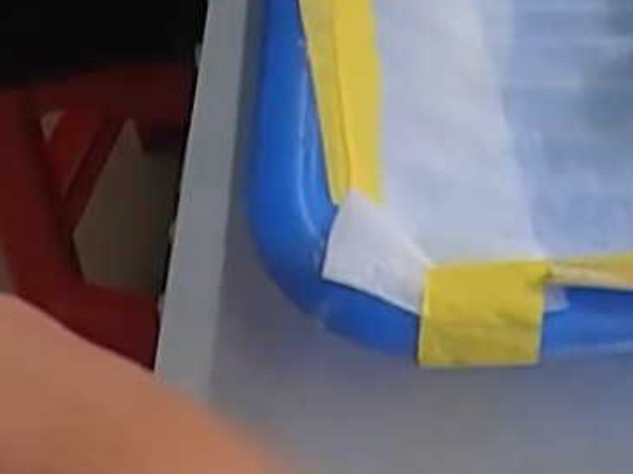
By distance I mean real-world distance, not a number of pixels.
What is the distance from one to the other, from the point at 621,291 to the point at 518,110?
61 millimetres

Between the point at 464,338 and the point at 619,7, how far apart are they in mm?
95

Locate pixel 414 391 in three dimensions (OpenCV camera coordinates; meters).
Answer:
(0.013, 0.020, 0.136)

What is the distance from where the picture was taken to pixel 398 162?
166 mm

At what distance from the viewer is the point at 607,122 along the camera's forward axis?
0.592 ft

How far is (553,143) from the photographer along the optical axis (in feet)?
0.597

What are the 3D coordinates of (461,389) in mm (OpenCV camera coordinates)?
(19, 20, 136)

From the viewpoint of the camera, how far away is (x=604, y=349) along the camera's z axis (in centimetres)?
13.4

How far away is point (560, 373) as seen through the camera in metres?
0.135

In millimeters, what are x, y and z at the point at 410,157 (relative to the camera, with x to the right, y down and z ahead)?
(15, -13, 168)

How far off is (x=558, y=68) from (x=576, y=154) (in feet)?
0.062

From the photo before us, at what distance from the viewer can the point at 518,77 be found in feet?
0.614

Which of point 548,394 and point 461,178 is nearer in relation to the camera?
point 548,394

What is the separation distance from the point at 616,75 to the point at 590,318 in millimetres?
71

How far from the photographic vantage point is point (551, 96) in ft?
0.610

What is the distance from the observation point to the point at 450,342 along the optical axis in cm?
13.2

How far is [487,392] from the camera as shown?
0.136m

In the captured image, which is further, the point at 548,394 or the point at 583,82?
the point at 583,82

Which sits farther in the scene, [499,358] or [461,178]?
[461,178]

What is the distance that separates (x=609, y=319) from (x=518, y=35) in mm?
78
